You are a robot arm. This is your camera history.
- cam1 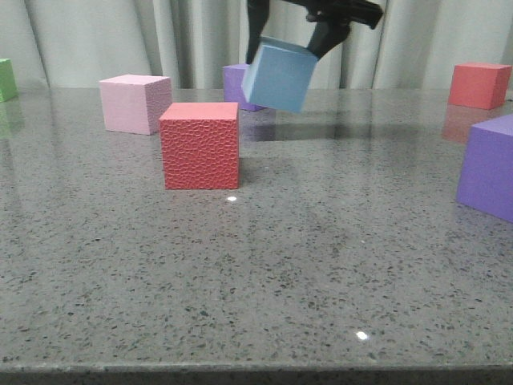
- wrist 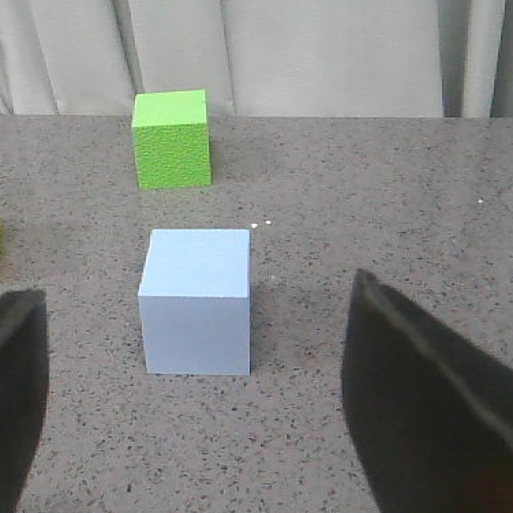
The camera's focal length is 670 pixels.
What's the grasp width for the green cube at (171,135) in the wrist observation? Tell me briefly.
About 0.061 m.
